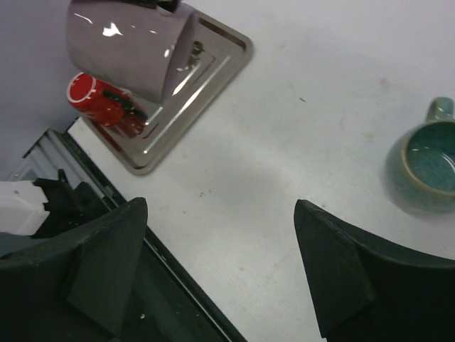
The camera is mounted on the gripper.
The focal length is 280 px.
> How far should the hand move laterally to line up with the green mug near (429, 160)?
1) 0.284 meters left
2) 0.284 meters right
2
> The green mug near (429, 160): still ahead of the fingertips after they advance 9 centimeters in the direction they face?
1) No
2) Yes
2
